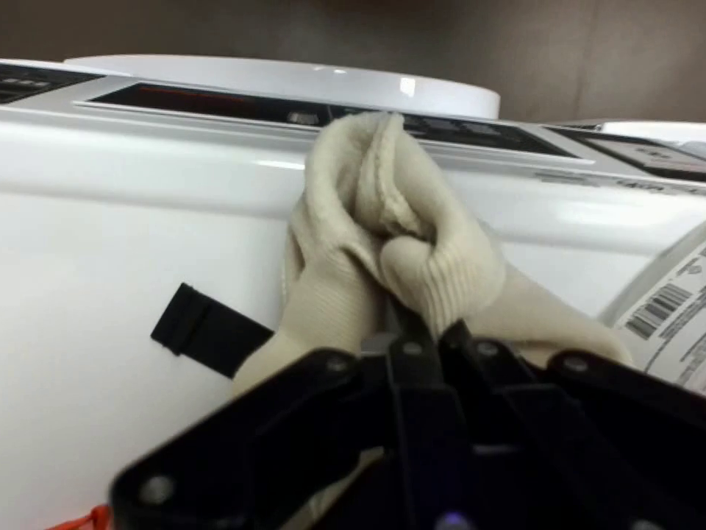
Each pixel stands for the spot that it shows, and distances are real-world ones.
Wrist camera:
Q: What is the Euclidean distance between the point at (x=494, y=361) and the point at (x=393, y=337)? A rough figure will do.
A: 28 millimetres.
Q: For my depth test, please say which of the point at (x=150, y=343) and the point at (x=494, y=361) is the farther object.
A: The point at (x=150, y=343).
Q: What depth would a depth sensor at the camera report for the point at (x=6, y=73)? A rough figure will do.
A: 415 millimetres.
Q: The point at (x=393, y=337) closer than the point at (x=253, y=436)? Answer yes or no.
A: No.
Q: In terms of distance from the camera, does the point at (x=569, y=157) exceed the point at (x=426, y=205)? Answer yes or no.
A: Yes.
